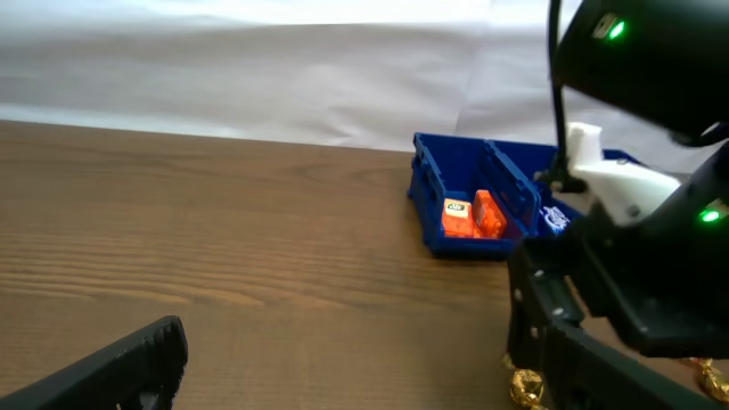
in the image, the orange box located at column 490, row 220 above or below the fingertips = above
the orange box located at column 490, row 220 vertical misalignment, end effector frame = 11.5cm down
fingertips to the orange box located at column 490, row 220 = 32.8cm
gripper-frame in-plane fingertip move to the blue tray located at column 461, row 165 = 11.4cm to the right, 9.8cm down
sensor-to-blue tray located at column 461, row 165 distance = 49.1cm
